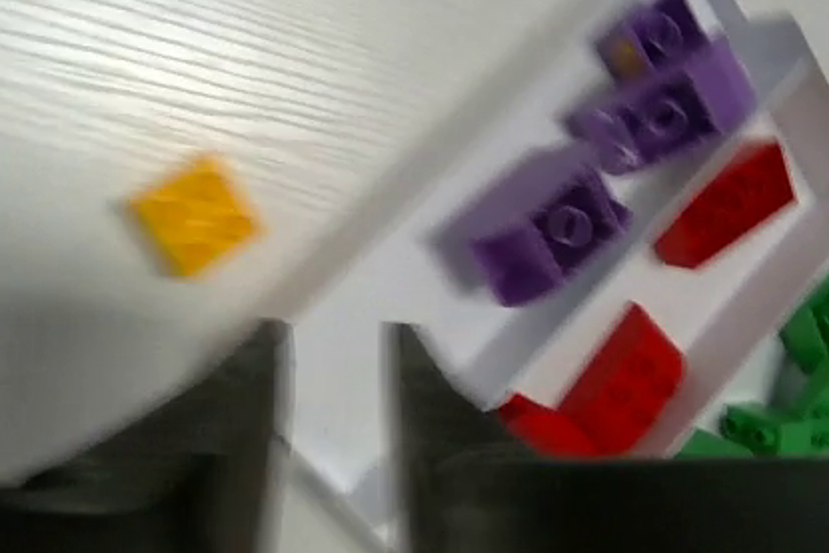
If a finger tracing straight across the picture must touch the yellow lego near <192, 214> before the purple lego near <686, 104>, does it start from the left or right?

Left

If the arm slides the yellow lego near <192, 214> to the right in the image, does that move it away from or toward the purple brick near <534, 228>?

Toward

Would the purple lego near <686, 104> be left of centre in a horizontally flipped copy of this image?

Yes

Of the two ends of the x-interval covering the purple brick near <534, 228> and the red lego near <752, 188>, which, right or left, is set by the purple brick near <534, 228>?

Left

